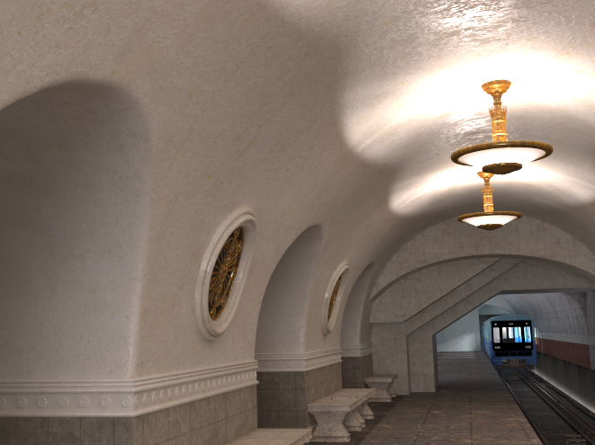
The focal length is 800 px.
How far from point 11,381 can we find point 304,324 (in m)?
6.10

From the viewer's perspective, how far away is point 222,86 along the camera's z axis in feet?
17.4

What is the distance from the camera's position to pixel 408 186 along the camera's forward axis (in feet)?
40.5

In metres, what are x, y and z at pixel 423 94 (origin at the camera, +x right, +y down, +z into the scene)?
(1.29, -1.31, 8.17)

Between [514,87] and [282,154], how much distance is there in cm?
283

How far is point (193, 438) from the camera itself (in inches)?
262

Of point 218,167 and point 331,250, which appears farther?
point 331,250

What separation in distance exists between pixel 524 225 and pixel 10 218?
13647mm

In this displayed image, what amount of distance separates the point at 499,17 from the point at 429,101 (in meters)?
2.03

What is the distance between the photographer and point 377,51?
21.5ft

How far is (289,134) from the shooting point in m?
6.98

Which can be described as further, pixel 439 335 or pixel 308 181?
pixel 439 335

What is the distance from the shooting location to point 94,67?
3986mm

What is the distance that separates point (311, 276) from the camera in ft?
36.8

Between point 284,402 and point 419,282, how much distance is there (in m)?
7.87

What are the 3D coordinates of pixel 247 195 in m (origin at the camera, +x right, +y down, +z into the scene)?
(-0.45, -0.24, 7.07)

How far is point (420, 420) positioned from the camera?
13.6 meters

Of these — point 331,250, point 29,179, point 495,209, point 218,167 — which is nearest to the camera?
point 29,179

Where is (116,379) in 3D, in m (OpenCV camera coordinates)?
(-1.26, 1.09, 5.55)

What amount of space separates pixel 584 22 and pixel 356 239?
22.2ft

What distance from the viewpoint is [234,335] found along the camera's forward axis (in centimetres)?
794

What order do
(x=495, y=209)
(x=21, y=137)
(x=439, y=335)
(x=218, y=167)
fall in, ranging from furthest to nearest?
(x=439, y=335), (x=495, y=209), (x=218, y=167), (x=21, y=137)

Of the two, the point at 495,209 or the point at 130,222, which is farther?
the point at 495,209
